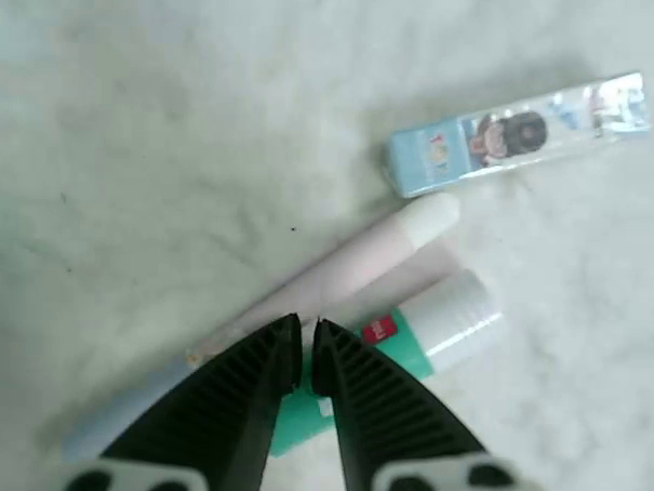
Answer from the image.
> Given 5.9 centimetres, is the spot at pixel (472, 267) nearer the camera than that? Answer in JSON.
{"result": false}
> Find the distance between the pale pink pen at (342, 273) and the camera. I need it in centimeters. A rough figure will do. Answer in JSON.
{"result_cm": 14}
> What is the depth value of the green-and-white glue stick at (428, 327) in centimeters? A rough figure will do. Answer in JSON.
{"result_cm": 13}
> What's the distance to the light blue eraser box at (515, 137) from the camera position in centimeters? A rough figure will do. Answer in JSON.
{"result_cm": 13}
